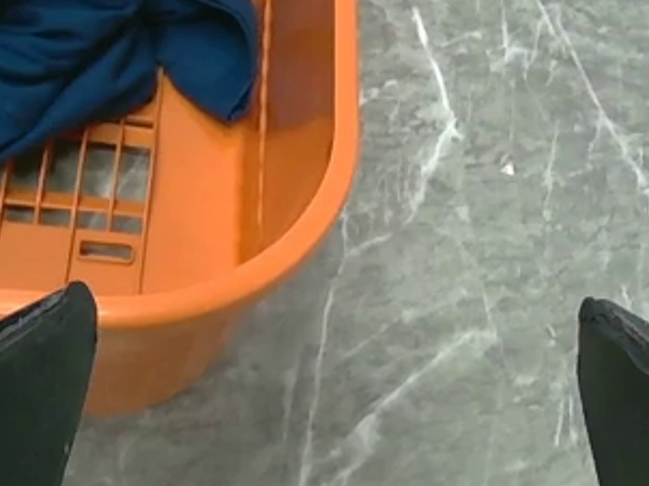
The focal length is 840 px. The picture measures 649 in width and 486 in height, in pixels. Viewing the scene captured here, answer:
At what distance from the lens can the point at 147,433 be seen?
37.8cm

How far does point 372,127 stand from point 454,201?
0.06 meters

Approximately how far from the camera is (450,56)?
52.8 centimetres

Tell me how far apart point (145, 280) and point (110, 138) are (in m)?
0.07

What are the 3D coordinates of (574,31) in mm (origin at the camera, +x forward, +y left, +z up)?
(569, -173, 146)

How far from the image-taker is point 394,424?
0.41 meters

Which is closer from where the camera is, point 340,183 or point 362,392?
point 340,183

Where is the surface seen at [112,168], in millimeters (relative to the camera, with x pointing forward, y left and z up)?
(407, 101, 36)

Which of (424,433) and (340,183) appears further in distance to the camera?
(424,433)

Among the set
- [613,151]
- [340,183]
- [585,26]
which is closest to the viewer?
[340,183]

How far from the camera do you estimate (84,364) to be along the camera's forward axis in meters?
0.15

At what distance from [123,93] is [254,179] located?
0.08 m

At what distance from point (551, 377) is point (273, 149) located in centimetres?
19.2

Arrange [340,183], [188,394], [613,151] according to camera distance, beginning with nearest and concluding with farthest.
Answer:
[340,183], [188,394], [613,151]

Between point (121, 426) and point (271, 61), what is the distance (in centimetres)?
18.4

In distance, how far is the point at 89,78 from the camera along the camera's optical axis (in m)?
0.39

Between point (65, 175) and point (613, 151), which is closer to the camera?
point (65, 175)

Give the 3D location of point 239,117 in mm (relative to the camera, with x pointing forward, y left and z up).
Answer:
(430, 43, 64)

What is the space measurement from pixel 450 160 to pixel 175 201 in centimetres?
16.8

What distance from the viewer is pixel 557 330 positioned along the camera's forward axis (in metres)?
0.45

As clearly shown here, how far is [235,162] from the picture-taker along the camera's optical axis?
42.5 centimetres

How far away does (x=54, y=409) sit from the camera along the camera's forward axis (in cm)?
13.4

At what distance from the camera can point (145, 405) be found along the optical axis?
36.6cm
